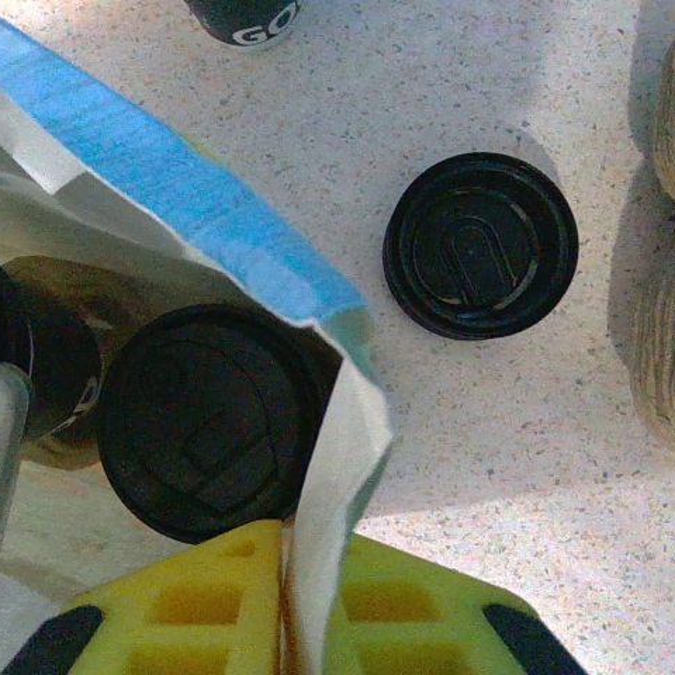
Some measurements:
Consider two statements: the black-lidded cup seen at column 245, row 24 is to the right of the lid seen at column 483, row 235, and the black-lidded cup is to the left of the lid. Which statement holds, the second claim or the first claim?
the second claim
To increase the gap between the lid and the black-lidded cup by moving only the lid, do I sweep it left or right in the image?
right
Ranking the objects by how close they appear to the image's bottom edge, closest first, does the lid rank above the black-lidded cup?
yes
